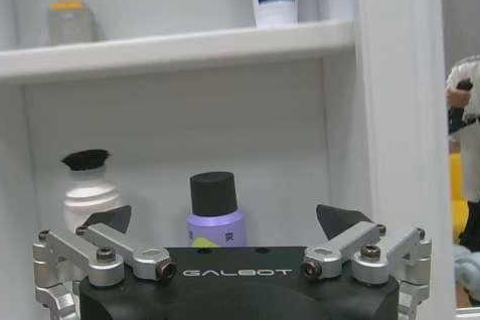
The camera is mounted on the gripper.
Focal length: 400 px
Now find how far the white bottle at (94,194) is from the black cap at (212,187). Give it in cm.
About 8 centimeters apart.
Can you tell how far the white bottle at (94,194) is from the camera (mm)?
The white bottle at (94,194) sits about 279 millimeters away.
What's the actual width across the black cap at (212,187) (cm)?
That'd be about 3 centimeters.
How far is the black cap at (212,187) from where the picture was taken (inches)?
About 11 inches from the camera.
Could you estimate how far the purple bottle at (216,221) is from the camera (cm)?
Around 29 centimeters.
